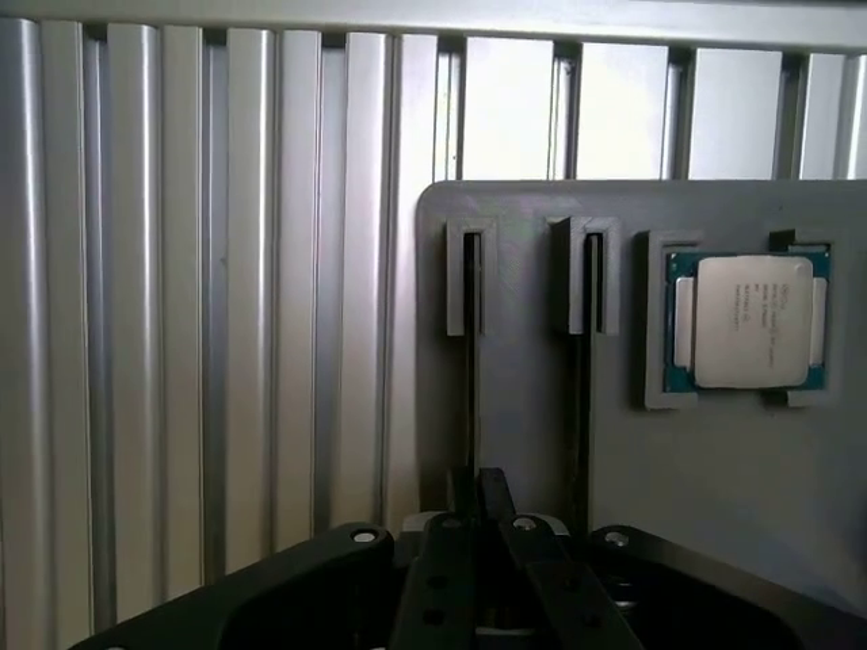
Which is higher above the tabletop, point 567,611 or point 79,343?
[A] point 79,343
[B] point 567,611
[B] point 567,611
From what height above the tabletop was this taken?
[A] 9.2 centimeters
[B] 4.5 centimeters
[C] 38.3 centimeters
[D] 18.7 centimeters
[D] 18.7 centimeters
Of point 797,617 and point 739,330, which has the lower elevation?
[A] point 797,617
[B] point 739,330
[B] point 739,330
